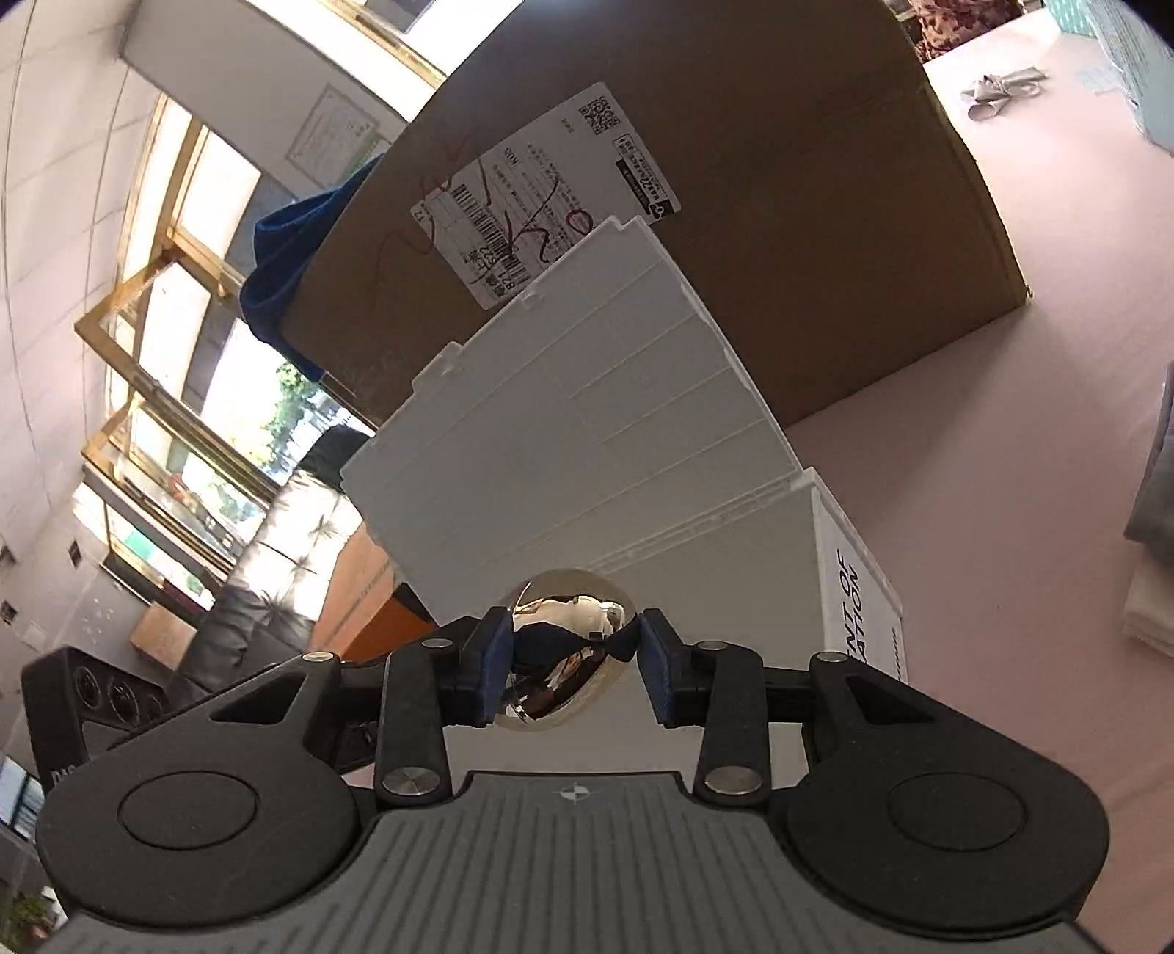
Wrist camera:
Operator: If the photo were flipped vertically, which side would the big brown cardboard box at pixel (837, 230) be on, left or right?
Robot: Right
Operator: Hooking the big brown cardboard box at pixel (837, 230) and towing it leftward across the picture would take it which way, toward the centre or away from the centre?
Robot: Toward the centre
